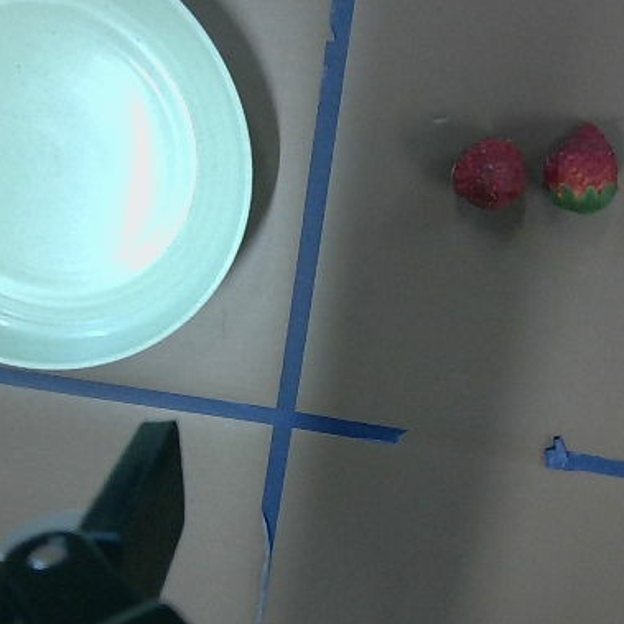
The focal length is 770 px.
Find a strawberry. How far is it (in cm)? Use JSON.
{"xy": [580, 176], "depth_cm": 32.2}
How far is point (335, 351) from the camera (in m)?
0.38
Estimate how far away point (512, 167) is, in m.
0.32
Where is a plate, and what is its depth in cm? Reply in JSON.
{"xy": [35, 168], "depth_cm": 35.3}
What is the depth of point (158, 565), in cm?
12.8
